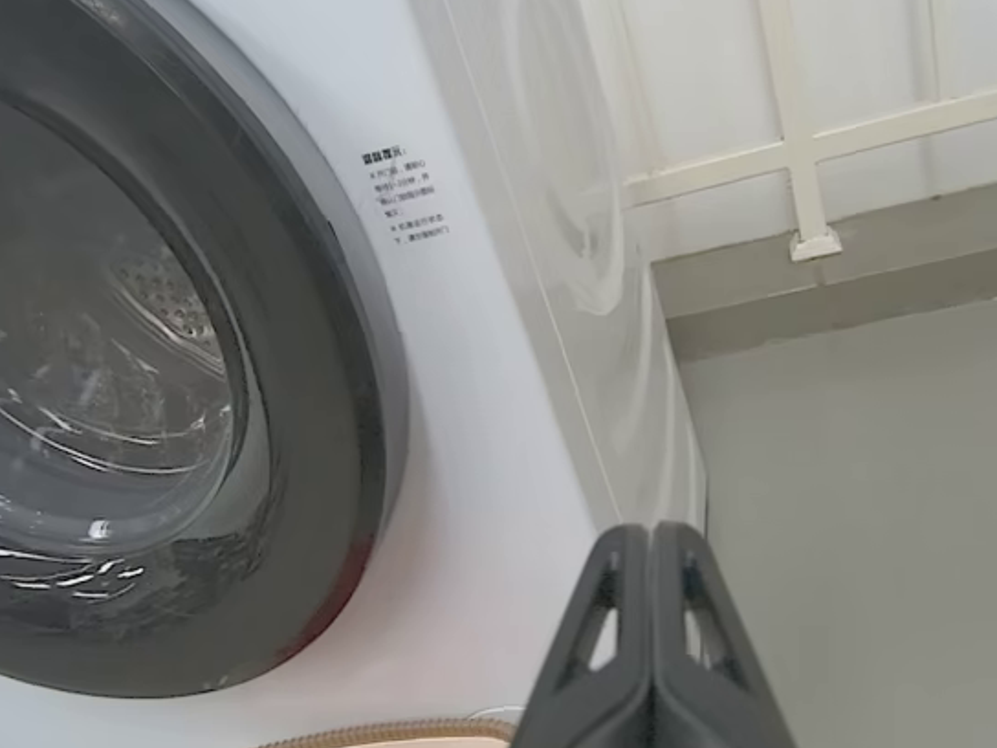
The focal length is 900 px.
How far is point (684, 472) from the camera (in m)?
0.809
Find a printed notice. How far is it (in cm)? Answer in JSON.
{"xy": [405, 191], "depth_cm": 43.4}
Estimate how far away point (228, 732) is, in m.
0.649
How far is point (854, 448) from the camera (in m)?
0.980
